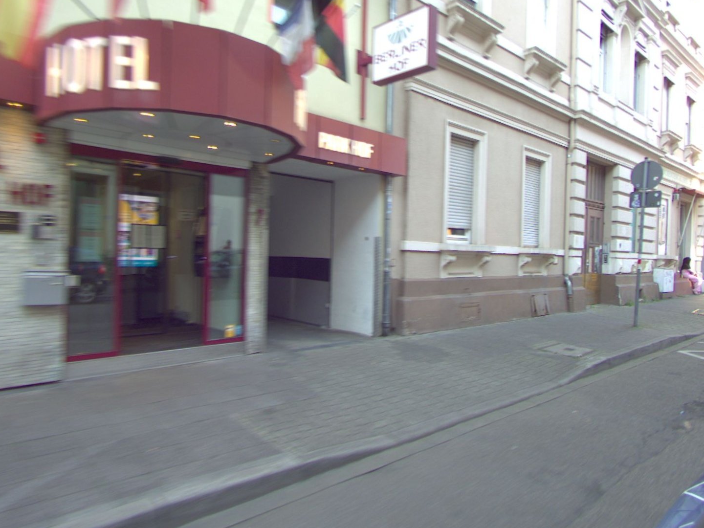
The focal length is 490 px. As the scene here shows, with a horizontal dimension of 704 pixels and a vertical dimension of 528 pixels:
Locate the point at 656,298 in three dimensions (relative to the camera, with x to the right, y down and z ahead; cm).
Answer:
(935, 102, 1590)

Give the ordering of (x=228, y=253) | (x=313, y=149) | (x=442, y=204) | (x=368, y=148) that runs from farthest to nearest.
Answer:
(x=442, y=204), (x=368, y=148), (x=313, y=149), (x=228, y=253)

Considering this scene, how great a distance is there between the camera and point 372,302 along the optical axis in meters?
7.97

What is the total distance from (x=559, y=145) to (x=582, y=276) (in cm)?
320

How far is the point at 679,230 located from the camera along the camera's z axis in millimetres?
19110

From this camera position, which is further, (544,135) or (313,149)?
(544,135)

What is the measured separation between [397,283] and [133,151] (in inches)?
182

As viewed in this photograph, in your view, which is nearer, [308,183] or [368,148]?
[368,148]

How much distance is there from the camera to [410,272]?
326 inches

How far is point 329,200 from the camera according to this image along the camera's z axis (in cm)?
867

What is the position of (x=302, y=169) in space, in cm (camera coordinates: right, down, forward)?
(-81, -146, 773)

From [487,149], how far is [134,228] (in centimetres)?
677

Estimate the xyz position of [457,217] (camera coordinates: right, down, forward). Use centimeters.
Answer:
(199, -85, 941)

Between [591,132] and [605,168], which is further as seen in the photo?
[605,168]

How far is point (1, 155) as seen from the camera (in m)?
4.13

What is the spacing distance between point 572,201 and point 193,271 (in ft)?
34.6

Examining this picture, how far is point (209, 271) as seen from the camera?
5730 mm

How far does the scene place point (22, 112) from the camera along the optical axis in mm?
4243

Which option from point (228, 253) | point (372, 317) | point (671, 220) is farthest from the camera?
point (671, 220)

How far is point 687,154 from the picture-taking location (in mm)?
19435

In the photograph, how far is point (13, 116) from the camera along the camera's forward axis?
4.18 meters

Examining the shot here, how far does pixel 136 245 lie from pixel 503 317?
7.13 metres

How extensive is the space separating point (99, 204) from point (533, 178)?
9.56 m
